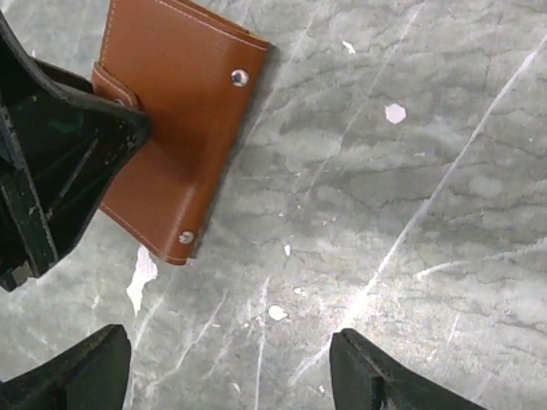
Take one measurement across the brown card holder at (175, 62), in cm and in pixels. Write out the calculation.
True span ≈ 10.4 cm
Edges: (116, 220), (196, 4)
Span in the image = √((196 - 116)² + (220 - 4)²) = 230 px
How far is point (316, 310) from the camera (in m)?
0.22
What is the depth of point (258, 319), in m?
0.24
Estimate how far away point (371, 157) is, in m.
0.19
